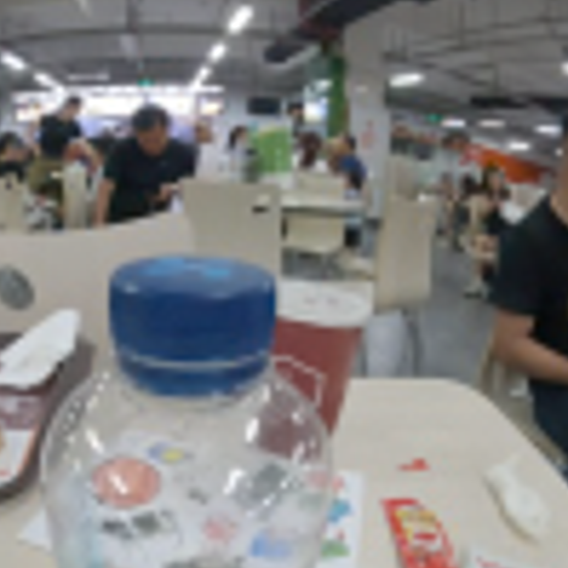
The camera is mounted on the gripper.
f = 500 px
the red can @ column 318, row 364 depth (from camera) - 353 mm
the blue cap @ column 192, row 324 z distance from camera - 73 mm
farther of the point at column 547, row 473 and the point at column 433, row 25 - The point at column 433, row 25
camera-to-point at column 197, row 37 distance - 6922 mm
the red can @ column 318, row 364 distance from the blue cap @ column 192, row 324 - 287 mm
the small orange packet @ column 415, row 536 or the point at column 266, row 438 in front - The point at column 266, row 438
